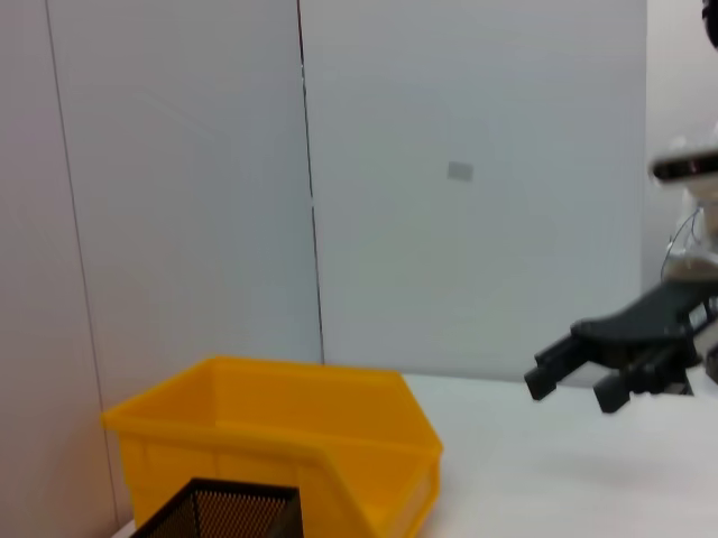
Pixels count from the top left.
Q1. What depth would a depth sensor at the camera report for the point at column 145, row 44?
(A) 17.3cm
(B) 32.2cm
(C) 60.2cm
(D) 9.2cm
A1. C

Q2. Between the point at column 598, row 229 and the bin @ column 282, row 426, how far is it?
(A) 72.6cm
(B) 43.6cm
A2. B

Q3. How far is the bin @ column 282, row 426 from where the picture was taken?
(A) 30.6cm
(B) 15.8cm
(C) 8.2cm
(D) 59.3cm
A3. D

